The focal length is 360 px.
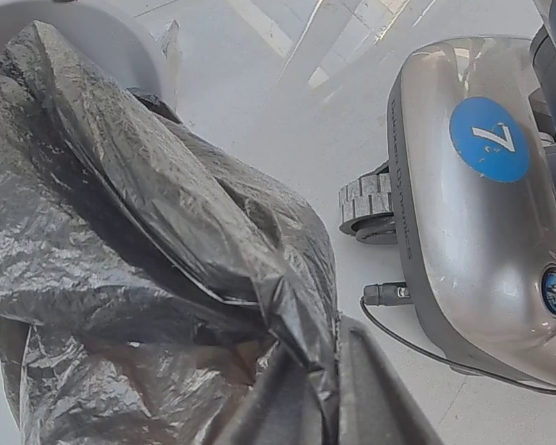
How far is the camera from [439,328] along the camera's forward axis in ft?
1.050

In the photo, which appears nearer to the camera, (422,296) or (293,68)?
(422,296)

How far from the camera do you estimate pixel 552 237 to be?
0.947 ft

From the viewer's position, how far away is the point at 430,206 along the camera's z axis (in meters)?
0.307

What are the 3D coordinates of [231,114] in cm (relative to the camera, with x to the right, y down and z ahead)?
(-7.0, -15.6, 51.2)

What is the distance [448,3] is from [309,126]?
0.608 m

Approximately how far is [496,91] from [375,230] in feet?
0.713

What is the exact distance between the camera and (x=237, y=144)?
1.654 ft

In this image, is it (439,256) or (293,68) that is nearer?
(439,256)

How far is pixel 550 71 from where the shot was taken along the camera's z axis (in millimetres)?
239

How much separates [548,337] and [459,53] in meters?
0.328

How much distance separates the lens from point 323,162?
536mm

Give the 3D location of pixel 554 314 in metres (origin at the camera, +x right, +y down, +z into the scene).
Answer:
(0.238, 0.094, 0.267)

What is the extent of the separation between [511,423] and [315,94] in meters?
0.634

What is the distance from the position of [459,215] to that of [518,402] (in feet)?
1.434

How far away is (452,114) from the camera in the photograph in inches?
12.57

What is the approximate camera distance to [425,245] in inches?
12.06

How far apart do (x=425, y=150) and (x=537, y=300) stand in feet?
0.565

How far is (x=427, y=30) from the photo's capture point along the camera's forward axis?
0.693 metres

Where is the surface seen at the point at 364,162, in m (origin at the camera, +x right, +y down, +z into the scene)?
(0.137, -0.094, 0.558)

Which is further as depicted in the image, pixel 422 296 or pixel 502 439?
pixel 502 439
